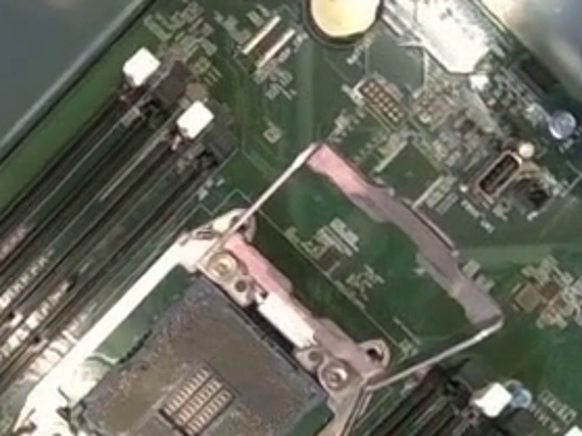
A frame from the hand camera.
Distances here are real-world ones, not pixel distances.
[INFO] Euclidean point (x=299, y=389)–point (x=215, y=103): 88 millimeters
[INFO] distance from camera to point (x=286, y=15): 246 millimeters
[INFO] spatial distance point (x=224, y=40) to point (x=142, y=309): 83 millimeters
